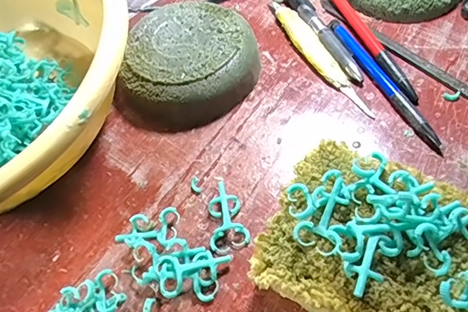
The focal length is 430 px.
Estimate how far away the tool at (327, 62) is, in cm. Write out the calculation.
Opposite edges: (282, 4), (368, 118)
Real size across the line of sight ≈ 11.3 cm
Apparent size = sqrt((368 - 282)^2 + (118 - 4)^2) = 143 px
Distance = focal length * real size / apparent size = 430 * 11.3 / 143 = 34.0 cm
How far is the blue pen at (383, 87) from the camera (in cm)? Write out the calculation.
Opposite edges: (331, 20), (442, 154)
Real size across the line of sight ≈ 13.0 cm
Apparent size = sqrt((442 - 331)^2 + (154 - 20)^2) = 174 px
Distance = focal length * real size / apparent size = 430 * 13.0 / 174 = 32.1 cm
